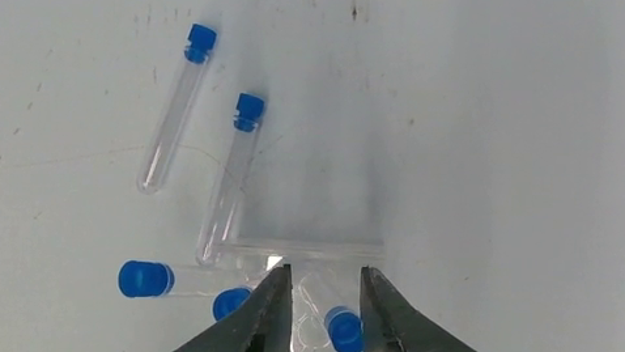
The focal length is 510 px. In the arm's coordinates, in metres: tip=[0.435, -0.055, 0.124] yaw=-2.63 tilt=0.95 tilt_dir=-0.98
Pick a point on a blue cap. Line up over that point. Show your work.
Blue cap: pixel (141, 280)
Going straight down, the gripper lands at: (349, 265)
Offset right in the image ≈ -0.063 m
Offset up in the image ≈ -0.002 m
Image right, in the arm's axes = (cos(yaw), sin(yaw)) = (cos(-2.63), sin(-2.63)) = (-0.872, -0.490)
Image up, in the arm's axes = (-sin(yaw), cos(yaw)) = (0.490, -0.872)
Move = offset right * image right + offset up * image up = -0.063 * (-0.872, -0.490) + (-0.002) * (0.490, -0.872) = (0.054, 0.033) m
Goal = tip + move = (0.435, -0.055) + (0.054, 0.033) = (0.489, -0.022) m
Length of the move = sqrt(0.054^2 + 0.033^2) = 0.063 m
Lined up before moving (within 0.02 m)? 0.063 >= 0.02, so no
